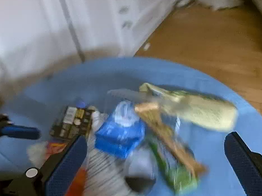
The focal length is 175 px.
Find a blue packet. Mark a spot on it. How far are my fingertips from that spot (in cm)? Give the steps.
Where the fingertips would meet: at (154, 137), depth ≈ 12.9 cm
Blue packet: at (120, 136), depth ≈ 20.5 cm
Forward = object depth − fingertip depth = 20.5 − 12.9 = 7.6 cm
Right of the fingertips ≈ -4.1 cm
Down from the fingertips ≈ 2.2 cm
Straight-line distance = √(forward² + right² + down²) = √(7.6² + (-4.1)² + 2.2²) = 8.9 cm
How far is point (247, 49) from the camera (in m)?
1.385
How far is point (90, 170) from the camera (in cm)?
20.7
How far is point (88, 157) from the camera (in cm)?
22.1
